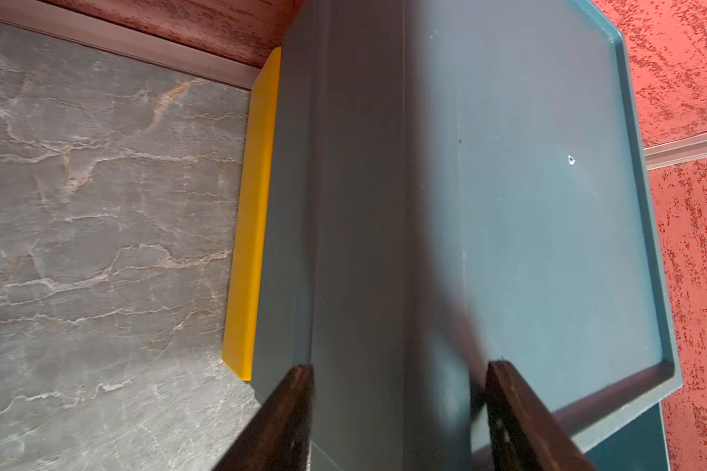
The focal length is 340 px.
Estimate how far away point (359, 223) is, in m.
0.11
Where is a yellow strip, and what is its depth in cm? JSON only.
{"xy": [258, 148], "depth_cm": 23.8}
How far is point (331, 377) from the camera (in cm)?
11.3
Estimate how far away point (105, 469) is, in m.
0.20
